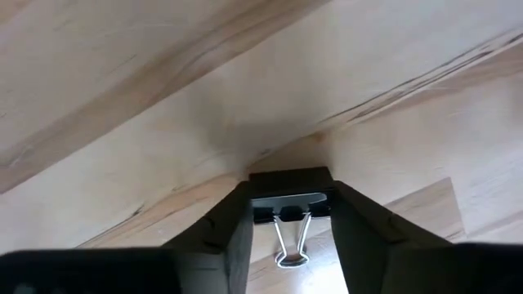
Operator: Is the binder clip seen at (x=290, y=214) positioned less than 2 cm from the arm's fingertips?
Options: Yes | No
Robot: Yes
